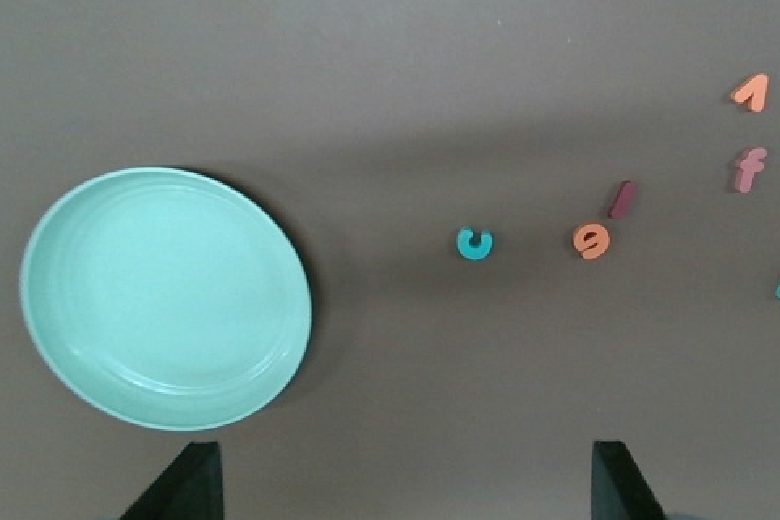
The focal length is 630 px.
forward reach from fingertips to the green plate @ 164,298:
28.8 centimetres
the green plate @ 164,298 horizontal side vs hand:
left
